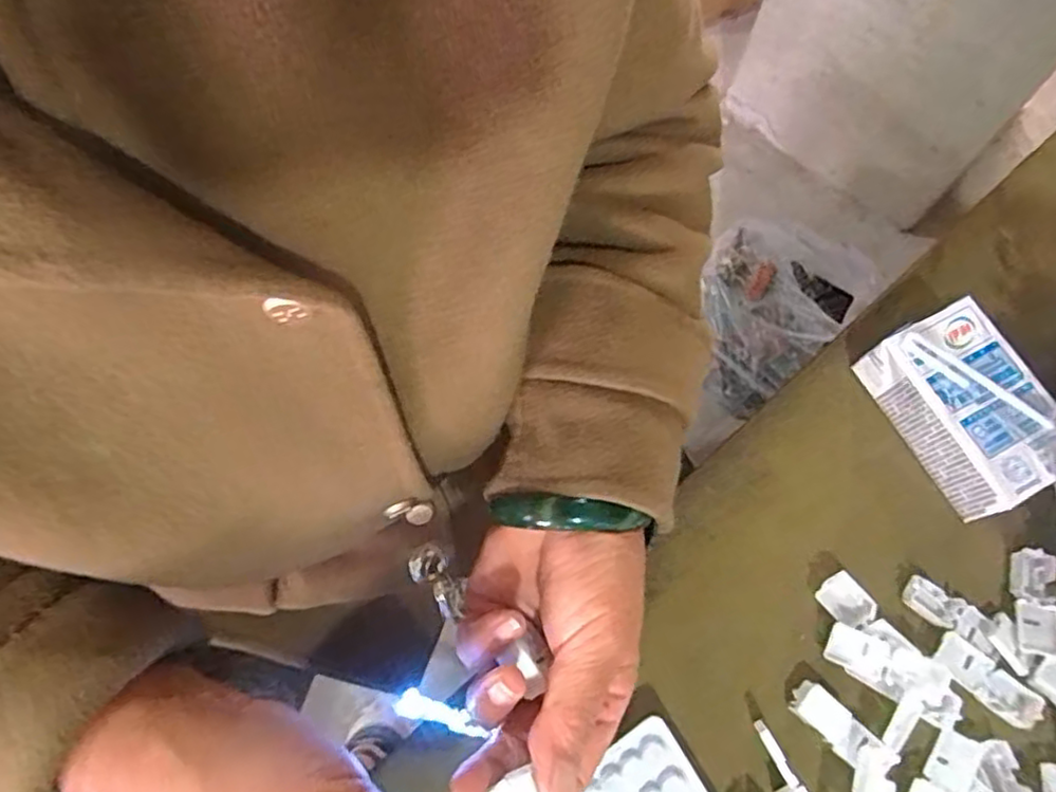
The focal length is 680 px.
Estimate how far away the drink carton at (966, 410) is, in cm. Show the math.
Edges: (908, 325), (1034, 496)
Real size ~ 11.9 cm
Size in pixels = sqrt((1034 - 908)**2 + (496 - 325)**2) = 212 px
Depth = focal length * real size / size in pixels = 680 * 11.9 / 212 = 38.2 cm
